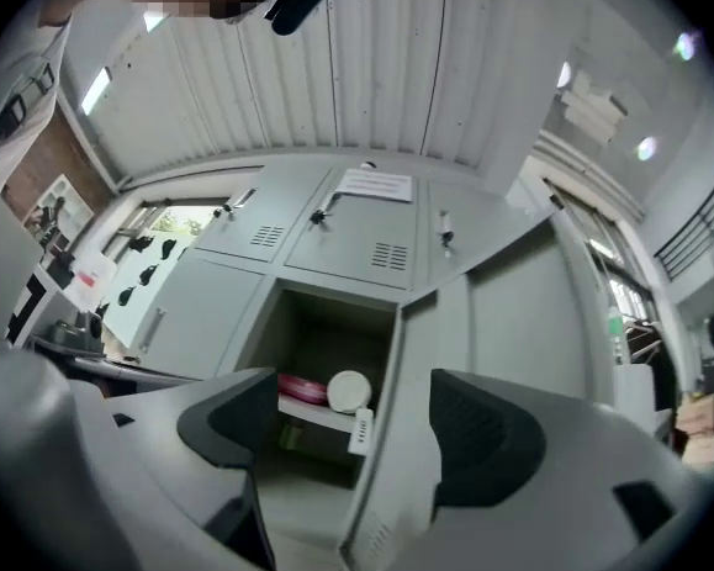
<question>Between pixel (369, 105) and the door seen at (518, 317), which is further from where the shot was taken?</question>
<answer>pixel (369, 105)</answer>
<question>What's the camera depth reading for pixel (255, 350), in mm?</question>
<answer>312 millimetres</answer>
<question>What distance is pixel (307, 169) from the camera at, in mm?</question>
<answer>572 millimetres</answer>
<question>Distance of pixel (376, 271) from the lens, in mm?</question>
<answer>358 millimetres</answer>
<question>Which is nearer in depth, pixel (465, 184) or pixel (509, 273)?</question>
<answer>pixel (509, 273)</answer>
<question>Can you tell how far pixel (358, 360) is from the camera, in mm?</question>
<answer>624 millimetres</answer>
<question>In the actual world, the door seen at (518, 317) is how far from pixel (307, 169), in mm?</question>
<answer>693 millimetres</answer>
